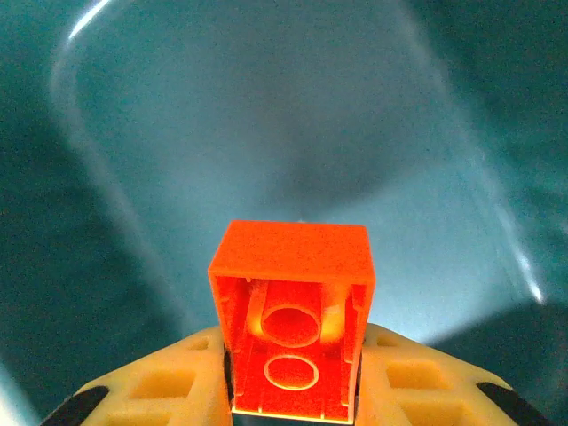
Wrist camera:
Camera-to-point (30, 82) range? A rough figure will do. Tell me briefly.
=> The distance from the camera to point (30, 82) is 13 centimetres.
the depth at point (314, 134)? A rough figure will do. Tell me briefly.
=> Relative to the camera, point (314, 134) sits at a depth of 13 centimetres.
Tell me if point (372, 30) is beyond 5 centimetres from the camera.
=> Yes.
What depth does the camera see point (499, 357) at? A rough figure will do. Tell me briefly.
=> From the lens, point (499, 357) is about 13 centimetres away.
